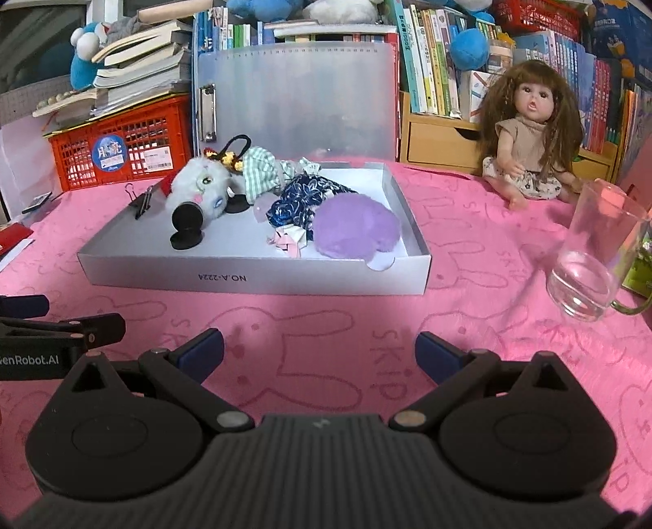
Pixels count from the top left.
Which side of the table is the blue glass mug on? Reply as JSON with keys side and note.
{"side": "right", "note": "the glass mug is clear, not blue"}
So how far away from us is the white plush toy @ [202, 185] in this picture, in m?
0.305
Who's closer to the camera, the dark blue patterned cloth @ [304, 203] or the doll @ [526, 134]?
dark blue patterned cloth
If you measured straight from the desk @ [469, 244] to the point at [278, 368] with a ruler, what would you get, in m?
0.218
Looking at this photo, is the desk @ [469, 244] or the shallow white box @ [253, 280] farther from where the picture was taken?
desk
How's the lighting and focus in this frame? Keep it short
Bright, even light; mostly sharp
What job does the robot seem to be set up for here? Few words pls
Probably picking or sorting small soft items
